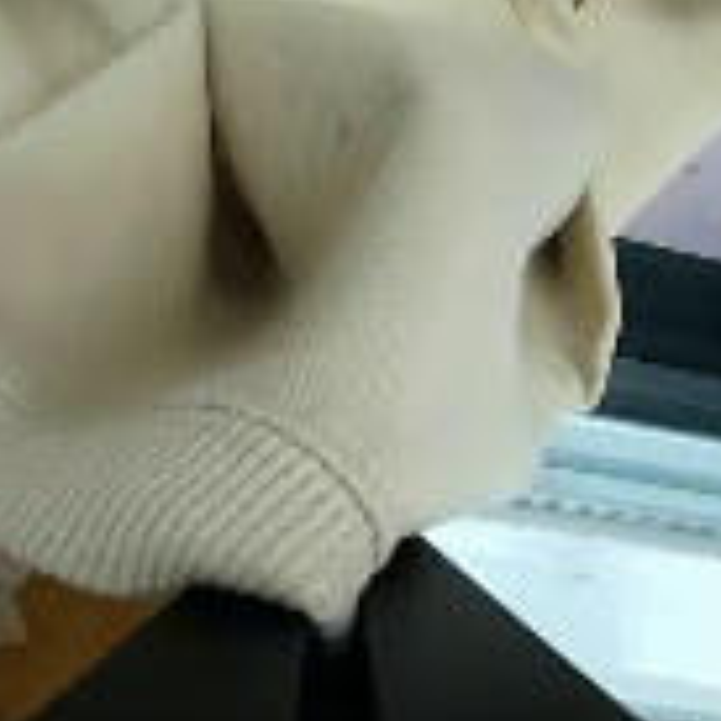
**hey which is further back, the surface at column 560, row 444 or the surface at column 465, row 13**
surface at column 560, row 444

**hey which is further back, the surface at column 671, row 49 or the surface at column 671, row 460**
surface at column 671, row 460

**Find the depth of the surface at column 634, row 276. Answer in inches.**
15.6

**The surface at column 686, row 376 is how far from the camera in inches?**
16.4

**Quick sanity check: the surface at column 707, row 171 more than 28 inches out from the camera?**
Nope

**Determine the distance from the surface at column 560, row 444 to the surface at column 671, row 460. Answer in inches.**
1.6

